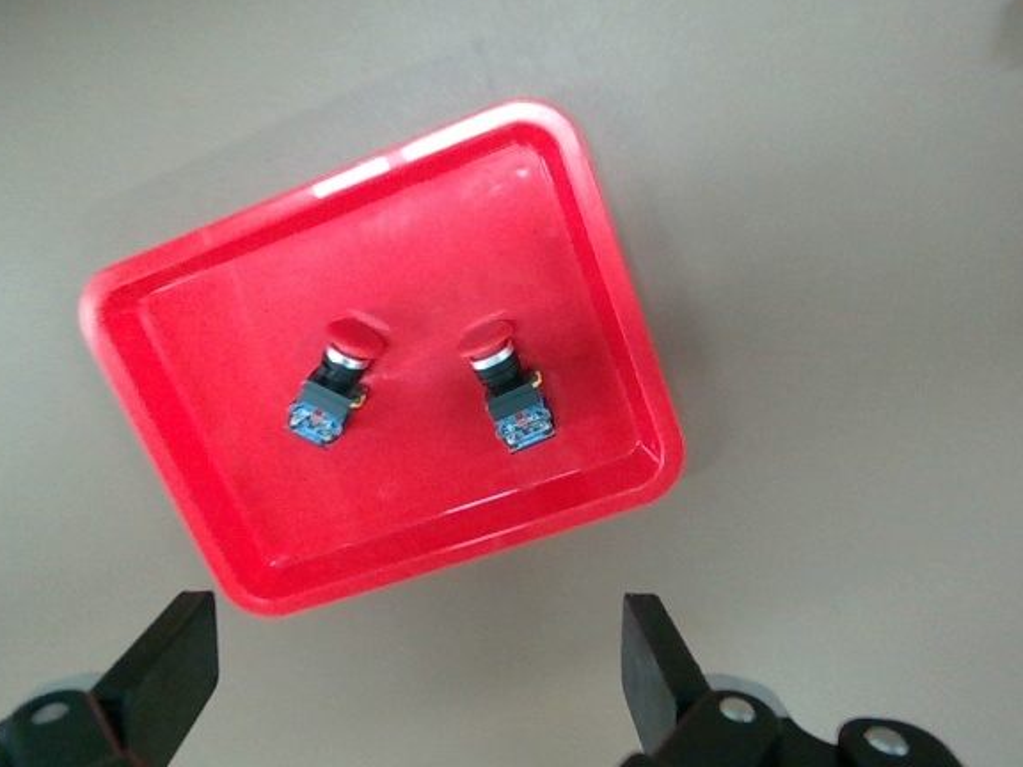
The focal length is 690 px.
Q1. How far does the red tray lie from the point of view of this shot (meters)?
A1. 0.436 m

Q2. Let's figure out how wide the red tray is. Answer in meters.
A2. 0.332 m

